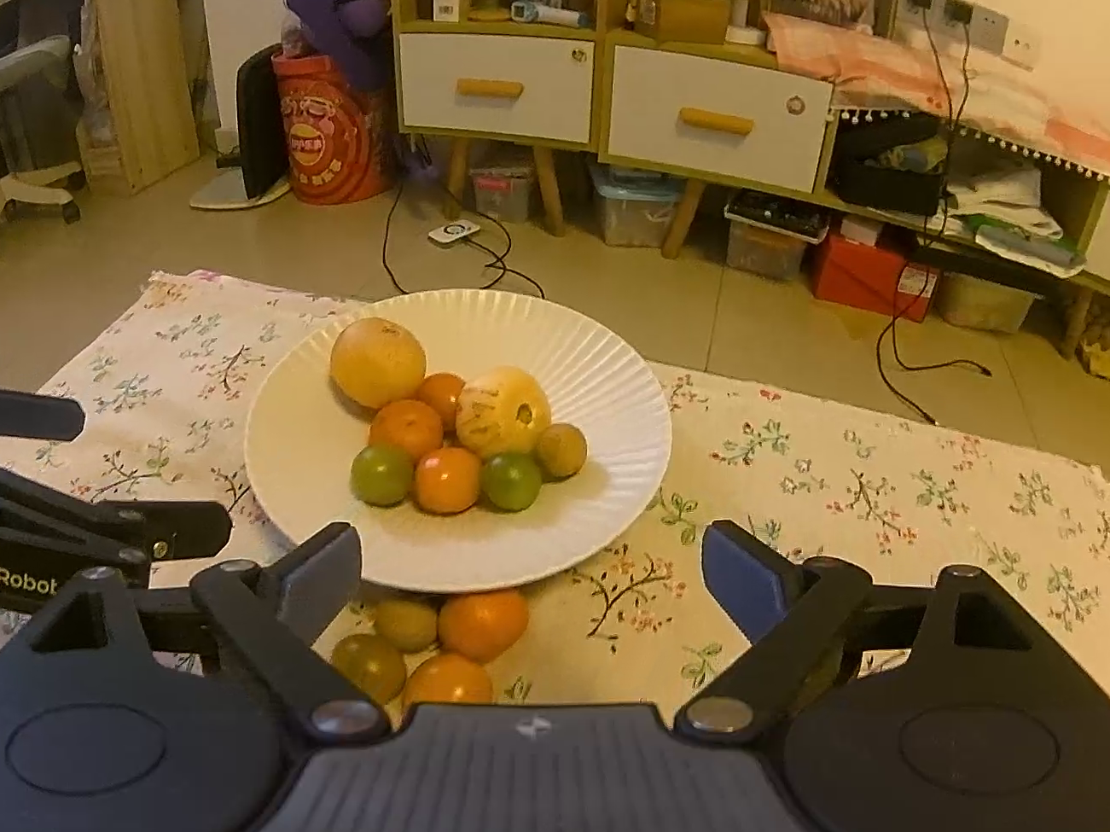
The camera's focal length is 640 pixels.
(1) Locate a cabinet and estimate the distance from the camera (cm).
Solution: 502,86, 102.7 cm
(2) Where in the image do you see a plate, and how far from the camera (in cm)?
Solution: 299,451, 30.1 cm
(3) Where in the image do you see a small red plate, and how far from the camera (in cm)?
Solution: I don't see a small red plate.
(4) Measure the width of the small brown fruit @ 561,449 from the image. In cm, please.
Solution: 2.6 cm
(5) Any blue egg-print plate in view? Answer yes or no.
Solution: no
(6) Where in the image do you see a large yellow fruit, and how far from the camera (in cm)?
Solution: 377,363, 31.9 cm
